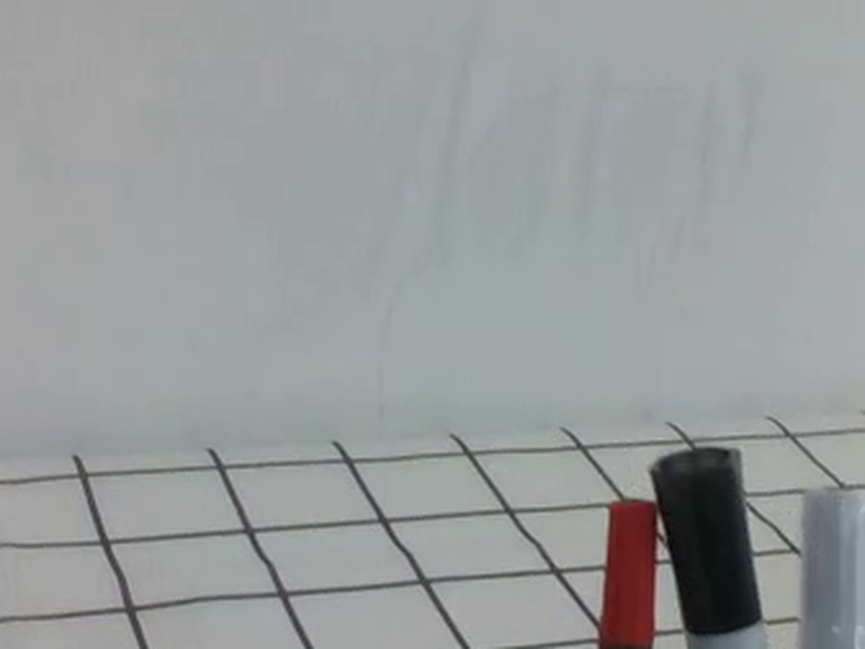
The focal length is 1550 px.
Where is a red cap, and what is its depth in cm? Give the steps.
Position in the image: (629, 536)
Endpoints: (626, 644), (633, 503)
Span in pixels = √((633 − 626)² + (644 − 503)²) = 141 px
Real span ≈ 2.6 cm
Distance from the camera = focal length × real span / span in pixels = 1550 × 2.6 / 141 = 28.6 cm
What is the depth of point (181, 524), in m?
0.542
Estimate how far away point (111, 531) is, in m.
0.531
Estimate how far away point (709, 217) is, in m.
0.609
